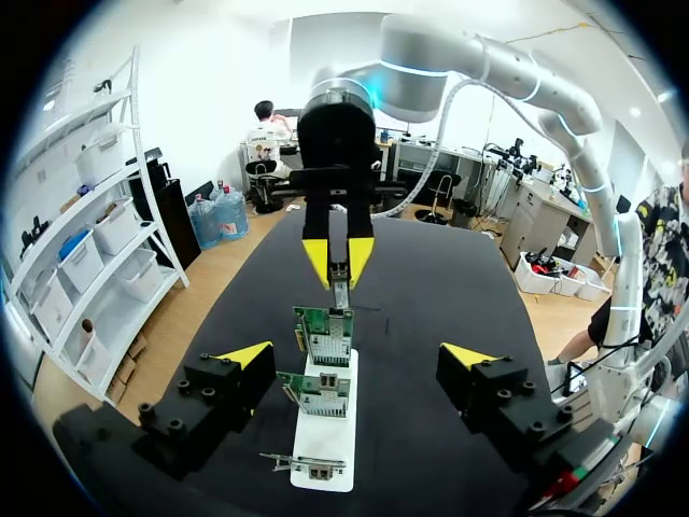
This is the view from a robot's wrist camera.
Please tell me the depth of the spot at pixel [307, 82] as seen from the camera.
roughly 223.9 cm
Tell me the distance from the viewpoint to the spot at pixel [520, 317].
roughly 40.3 cm
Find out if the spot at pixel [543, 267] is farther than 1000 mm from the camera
yes
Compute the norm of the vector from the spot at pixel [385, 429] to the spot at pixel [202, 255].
roughly 200.3 cm
